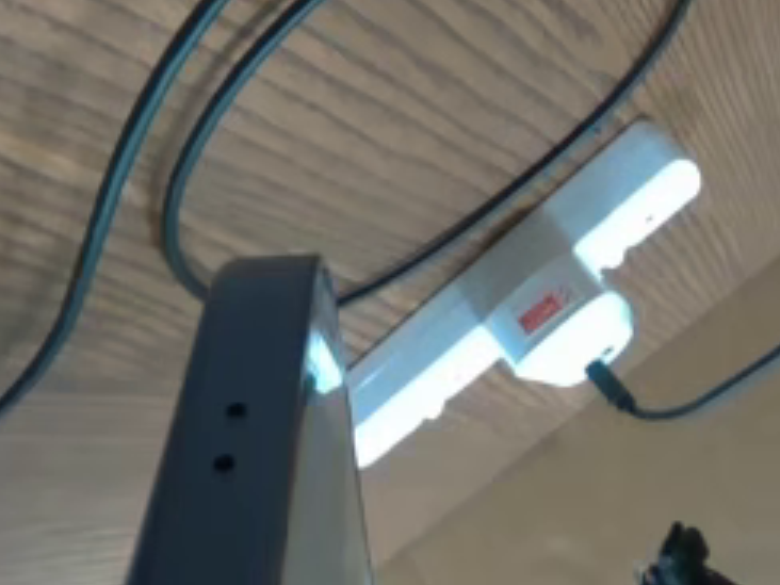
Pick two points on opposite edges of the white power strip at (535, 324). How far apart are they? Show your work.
Physical span: about 6.5 cm
Endpoints: (479, 259), (582, 378)
Apparent span = sqrt((582 - 479)^2 + (378 - 259)^2) = 157 px
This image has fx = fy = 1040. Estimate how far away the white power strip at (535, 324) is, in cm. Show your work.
Distance = focal length * physical span / apparent span = 1040 * 6.5 / 157 = 43.1 cm
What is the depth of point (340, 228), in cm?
35.4
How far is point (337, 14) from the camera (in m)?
0.263
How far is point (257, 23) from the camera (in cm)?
24.9
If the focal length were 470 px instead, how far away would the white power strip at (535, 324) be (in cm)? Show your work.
Distance = focal length * physical span / apparent span = 470 * 6.5 / 157 = 19.5 cm
